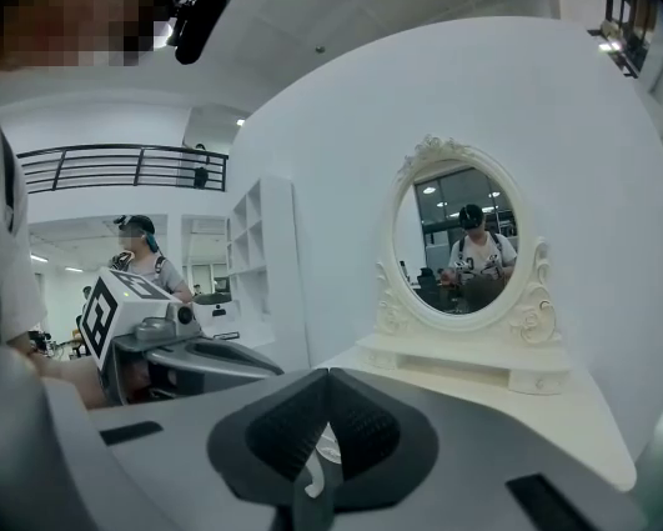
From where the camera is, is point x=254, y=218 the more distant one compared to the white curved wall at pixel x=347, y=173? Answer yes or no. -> yes
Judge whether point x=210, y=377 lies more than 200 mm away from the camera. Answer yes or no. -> no
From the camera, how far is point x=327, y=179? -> 109.1 cm
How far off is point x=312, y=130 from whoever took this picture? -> 117.8 cm
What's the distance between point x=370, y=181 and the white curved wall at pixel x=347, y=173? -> 17.2 cm
